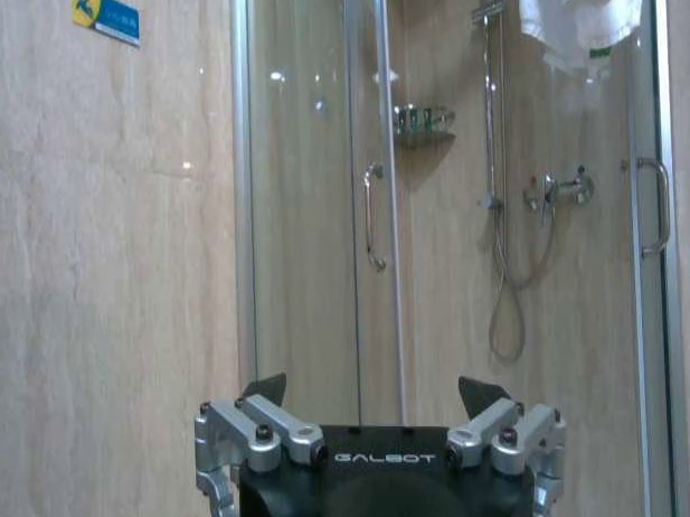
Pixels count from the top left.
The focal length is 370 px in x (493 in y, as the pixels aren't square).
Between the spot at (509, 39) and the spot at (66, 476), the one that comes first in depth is the spot at (66, 476).
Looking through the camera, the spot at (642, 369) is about 71.6cm away.
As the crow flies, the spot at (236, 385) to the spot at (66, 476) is 35.0cm.
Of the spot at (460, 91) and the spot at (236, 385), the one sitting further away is the spot at (460, 91).
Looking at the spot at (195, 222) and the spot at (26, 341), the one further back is the spot at (195, 222).
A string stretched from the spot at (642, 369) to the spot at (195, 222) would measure 99.8cm.
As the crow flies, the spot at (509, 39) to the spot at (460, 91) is 21.3cm.
